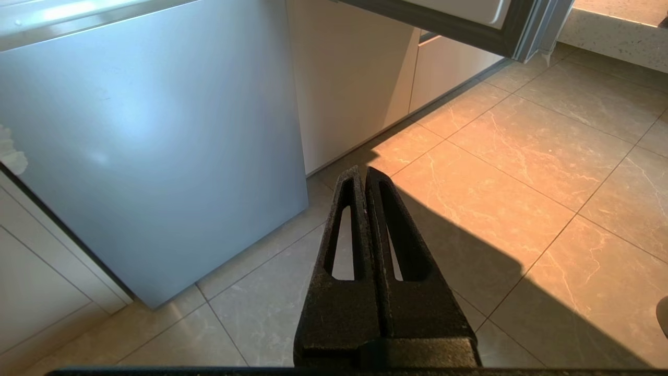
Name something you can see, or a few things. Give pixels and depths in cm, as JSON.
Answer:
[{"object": "floor tiles", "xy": [522, 172], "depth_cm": 136.9}]

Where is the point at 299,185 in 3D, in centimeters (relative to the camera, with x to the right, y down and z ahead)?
(-11.9, -0.7, 114.1)

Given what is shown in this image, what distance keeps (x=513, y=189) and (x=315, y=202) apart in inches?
30.08

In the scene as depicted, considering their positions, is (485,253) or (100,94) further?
(485,253)

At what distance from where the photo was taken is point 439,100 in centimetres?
173.0

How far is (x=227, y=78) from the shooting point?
0.761 m

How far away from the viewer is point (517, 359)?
2.959 feet

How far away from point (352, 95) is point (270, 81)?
1.348ft

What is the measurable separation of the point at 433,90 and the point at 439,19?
46.12 inches

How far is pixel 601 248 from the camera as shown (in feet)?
3.669

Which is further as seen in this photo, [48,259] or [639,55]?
[639,55]

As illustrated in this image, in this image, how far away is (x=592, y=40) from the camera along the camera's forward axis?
6.372 ft

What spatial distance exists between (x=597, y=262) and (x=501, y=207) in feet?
1.085

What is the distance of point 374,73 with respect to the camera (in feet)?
3.957

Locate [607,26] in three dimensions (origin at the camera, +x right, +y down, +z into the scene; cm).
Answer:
(149.7, -87.8, 185.4)

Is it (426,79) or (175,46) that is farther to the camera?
(426,79)

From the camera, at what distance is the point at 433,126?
159.5cm

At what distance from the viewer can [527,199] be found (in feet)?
4.163
